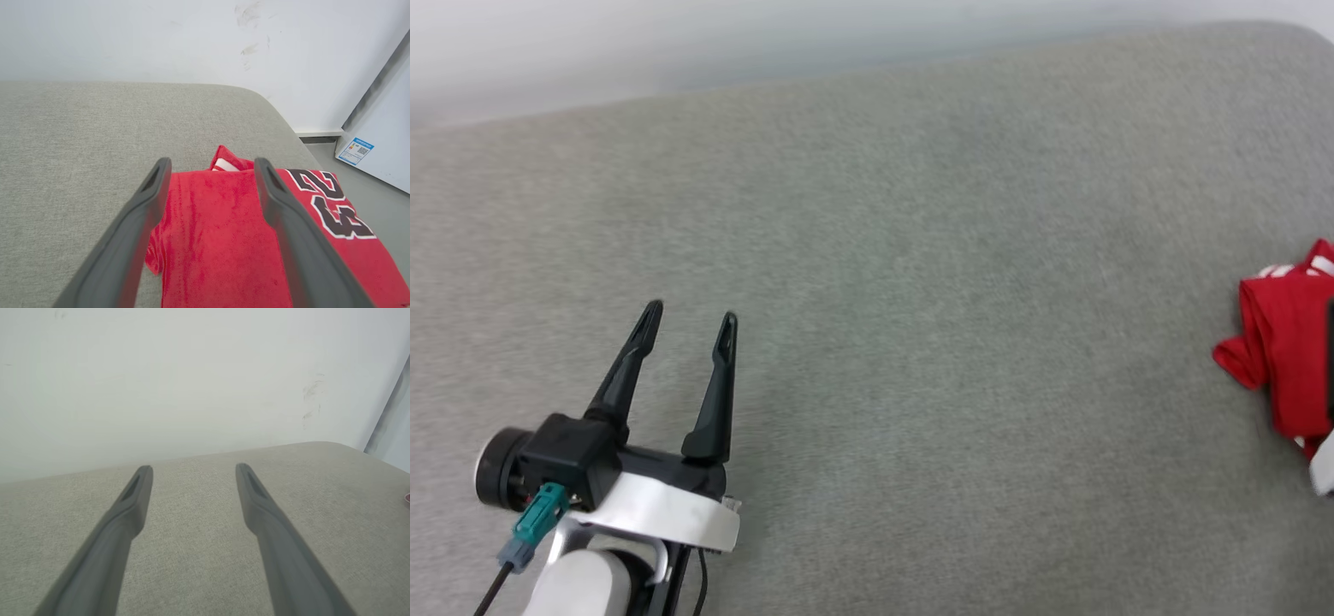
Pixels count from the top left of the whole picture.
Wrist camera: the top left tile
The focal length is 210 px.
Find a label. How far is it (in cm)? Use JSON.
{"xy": [356, 151], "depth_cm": 76.9}
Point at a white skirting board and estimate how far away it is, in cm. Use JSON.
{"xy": [317, 132], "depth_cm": 83.0}
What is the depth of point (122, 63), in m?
0.531
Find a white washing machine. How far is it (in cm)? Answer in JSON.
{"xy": [399, 141], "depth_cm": 66.6}
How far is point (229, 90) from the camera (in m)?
0.436
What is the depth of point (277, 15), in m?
0.522
